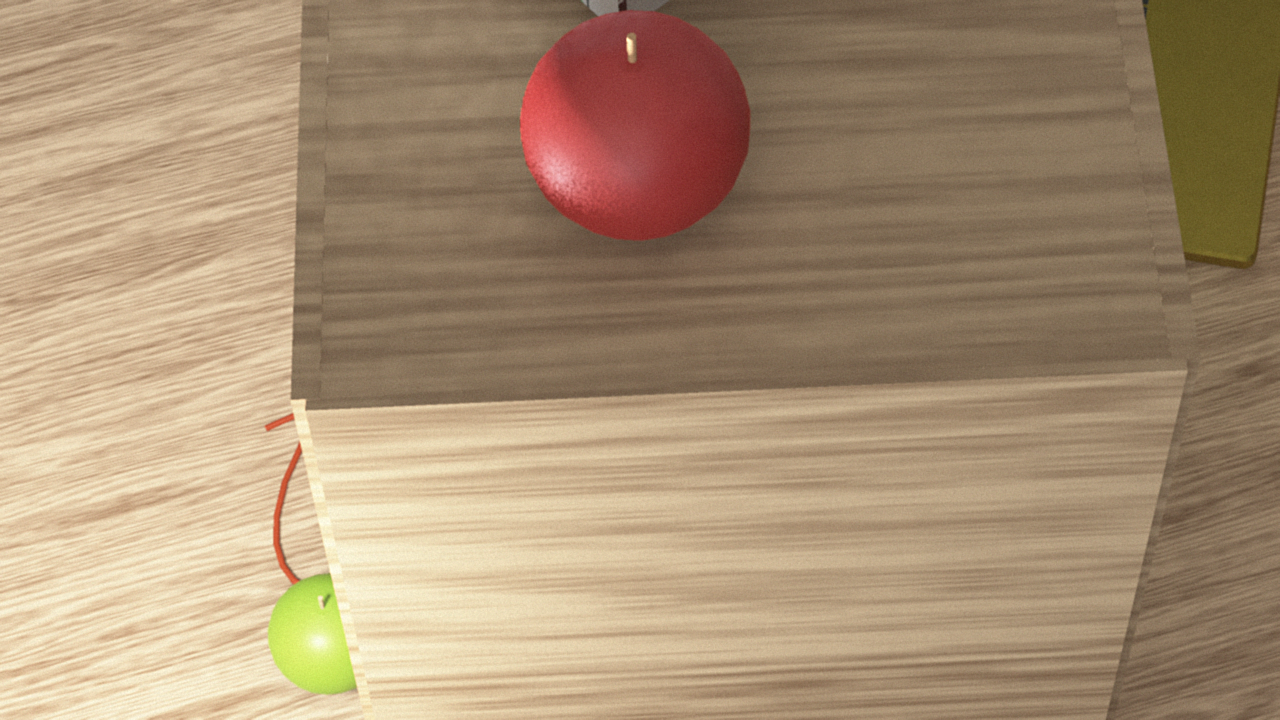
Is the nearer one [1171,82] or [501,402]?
[501,402]

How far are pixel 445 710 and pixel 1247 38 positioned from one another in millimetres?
964

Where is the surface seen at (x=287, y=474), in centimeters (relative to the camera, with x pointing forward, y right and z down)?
(168.6, -19.7, 6.4)

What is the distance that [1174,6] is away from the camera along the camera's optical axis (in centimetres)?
184.0

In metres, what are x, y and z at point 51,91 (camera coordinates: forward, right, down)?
(1.842, -0.359, -0.164)

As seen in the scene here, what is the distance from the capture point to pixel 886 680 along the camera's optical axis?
1.016 meters

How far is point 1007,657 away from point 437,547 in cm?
20.4

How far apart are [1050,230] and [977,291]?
0.102 ft

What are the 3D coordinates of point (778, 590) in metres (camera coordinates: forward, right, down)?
(0.960, 0.044, 0.073)

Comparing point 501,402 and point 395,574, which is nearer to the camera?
point 501,402

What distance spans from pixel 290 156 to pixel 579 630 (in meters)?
0.880

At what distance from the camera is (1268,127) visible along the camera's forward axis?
1.789 meters

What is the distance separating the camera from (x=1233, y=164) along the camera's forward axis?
1.775 meters

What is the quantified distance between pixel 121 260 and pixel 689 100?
38.65 inches

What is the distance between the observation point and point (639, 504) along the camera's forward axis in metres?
0.911

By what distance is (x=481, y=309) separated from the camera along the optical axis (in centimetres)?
87.6

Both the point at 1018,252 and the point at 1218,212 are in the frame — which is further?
the point at 1218,212

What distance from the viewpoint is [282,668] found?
158.7 cm

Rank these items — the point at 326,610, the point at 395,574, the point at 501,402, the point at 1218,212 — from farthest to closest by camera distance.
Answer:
the point at 1218,212
the point at 326,610
the point at 395,574
the point at 501,402

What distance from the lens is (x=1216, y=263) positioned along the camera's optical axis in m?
1.747

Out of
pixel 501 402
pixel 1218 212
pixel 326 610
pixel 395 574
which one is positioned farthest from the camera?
pixel 1218 212

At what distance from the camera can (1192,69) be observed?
1.813m

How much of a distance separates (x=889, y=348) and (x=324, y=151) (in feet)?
0.596
